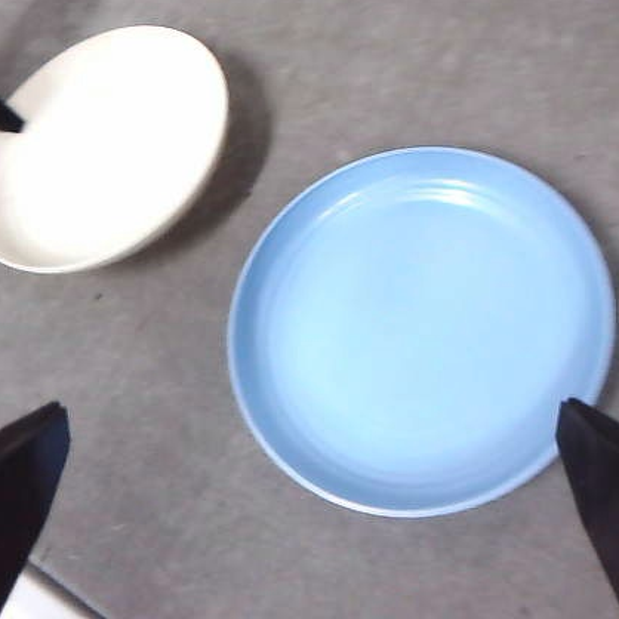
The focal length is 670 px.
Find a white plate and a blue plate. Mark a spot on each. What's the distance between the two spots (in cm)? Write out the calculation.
White plate: pixel (114, 153), depth ≈ 48.6 cm
Blue plate: pixel (424, 301), depth ≈ 36.8 cm
Offset across the image ≈ 22.9 cm
Depth offset = 48.6 − 36.8 = 11.8 cm
Straight-line distance = √(offset across the image² + depth offset²) = √(22.9² + 11.8²) = 25.8 cm
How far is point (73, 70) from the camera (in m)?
0.511
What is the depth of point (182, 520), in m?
0.370
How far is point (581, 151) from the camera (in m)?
0.379
